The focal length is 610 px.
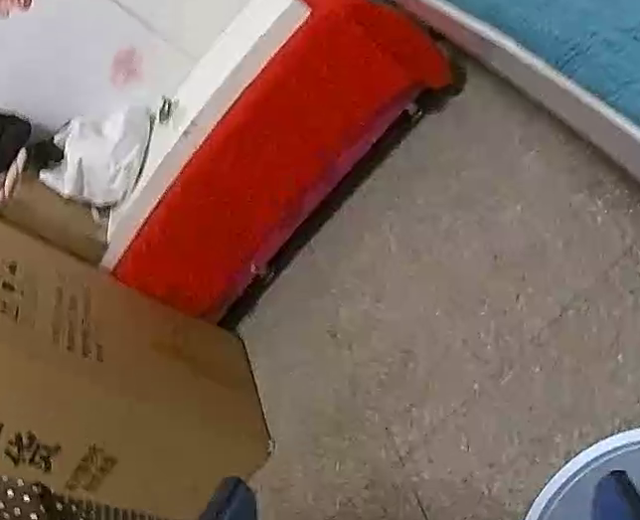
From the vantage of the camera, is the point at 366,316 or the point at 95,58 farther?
the point at 95,58

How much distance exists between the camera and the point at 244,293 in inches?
59.46

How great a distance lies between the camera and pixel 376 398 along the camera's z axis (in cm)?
104.6

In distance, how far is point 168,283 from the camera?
1.332m

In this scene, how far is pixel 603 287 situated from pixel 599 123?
39.2 centimetres

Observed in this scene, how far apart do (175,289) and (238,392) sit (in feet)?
0.893

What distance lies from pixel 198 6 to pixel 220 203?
1.653 ft

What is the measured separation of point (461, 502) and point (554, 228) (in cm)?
45.2

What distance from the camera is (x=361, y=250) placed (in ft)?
4.146

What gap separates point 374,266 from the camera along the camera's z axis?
120.8 centimetres

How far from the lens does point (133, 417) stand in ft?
3.467

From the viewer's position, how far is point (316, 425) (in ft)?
3.693

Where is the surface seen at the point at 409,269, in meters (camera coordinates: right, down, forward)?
(0.166, 0.018, 1.128)

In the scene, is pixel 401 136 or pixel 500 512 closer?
pixel 500 512

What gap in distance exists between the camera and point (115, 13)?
131.8cm

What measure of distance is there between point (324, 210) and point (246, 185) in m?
0.235

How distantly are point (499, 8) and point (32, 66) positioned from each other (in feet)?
3.884

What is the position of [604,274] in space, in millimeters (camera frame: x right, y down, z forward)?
(407, 16, 815)

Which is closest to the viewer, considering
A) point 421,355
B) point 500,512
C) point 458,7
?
point 458,7

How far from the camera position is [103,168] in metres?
1.289

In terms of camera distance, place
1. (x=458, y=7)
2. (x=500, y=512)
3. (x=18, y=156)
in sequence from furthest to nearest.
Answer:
(x=18, y=156)
(x=500, y=512)
(x=458, y=7)

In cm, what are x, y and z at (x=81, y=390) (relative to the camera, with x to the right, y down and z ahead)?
(-42.4, 21.5, 100.4)

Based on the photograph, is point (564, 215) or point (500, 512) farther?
point (564, 215)
